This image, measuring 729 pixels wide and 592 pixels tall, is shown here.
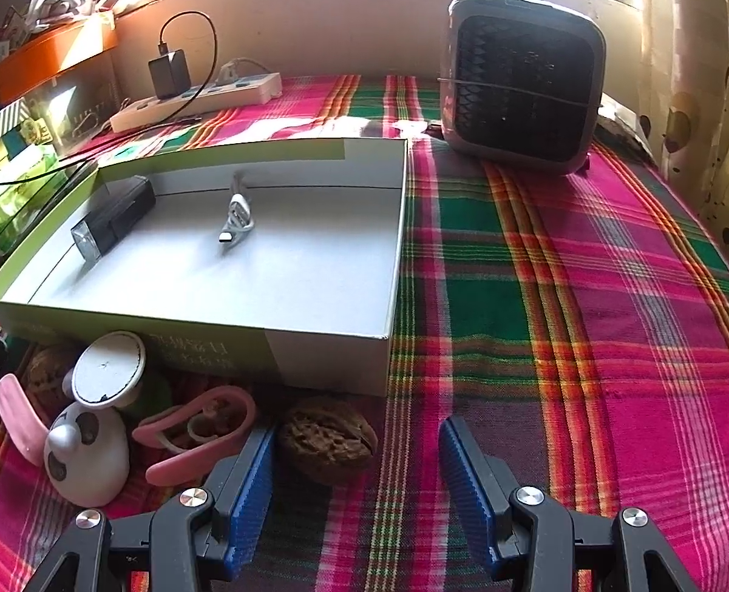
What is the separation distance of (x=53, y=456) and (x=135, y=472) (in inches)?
1.38

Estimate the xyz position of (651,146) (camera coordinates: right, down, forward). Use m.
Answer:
(0.357, -0.198, 0.338)

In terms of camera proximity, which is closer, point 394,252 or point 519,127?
point 394,252

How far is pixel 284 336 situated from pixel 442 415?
63 millimetres

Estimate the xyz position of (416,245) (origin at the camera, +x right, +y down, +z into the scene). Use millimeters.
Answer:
(27, -27, 194)

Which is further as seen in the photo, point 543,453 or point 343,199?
point 343,199

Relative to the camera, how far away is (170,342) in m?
0.122

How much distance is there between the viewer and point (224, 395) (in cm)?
11.7

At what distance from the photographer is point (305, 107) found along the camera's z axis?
0.374 m

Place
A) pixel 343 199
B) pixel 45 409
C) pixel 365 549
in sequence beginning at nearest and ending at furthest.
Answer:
1. pixel 365 549
2. pixel 45 409
3. pixel 343 199

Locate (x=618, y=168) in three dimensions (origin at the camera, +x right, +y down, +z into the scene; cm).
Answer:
(24.3, -12.9, 28.5)

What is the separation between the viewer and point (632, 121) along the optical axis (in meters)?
0.307

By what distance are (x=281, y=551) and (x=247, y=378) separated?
0.212 ft

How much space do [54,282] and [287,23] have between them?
19.52 inches

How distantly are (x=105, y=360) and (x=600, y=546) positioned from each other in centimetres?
15.8

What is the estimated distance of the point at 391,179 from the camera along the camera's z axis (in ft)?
0.731

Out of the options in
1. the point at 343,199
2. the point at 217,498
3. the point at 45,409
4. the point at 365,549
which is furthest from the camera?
the point at 343,199

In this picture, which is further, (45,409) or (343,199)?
(343,199)

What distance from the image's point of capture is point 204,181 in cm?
23.7

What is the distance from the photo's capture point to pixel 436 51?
45.9 cm

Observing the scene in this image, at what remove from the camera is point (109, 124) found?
18.68 inches

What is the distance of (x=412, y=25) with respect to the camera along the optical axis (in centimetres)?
43.7

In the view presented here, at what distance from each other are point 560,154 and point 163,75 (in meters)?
0.480
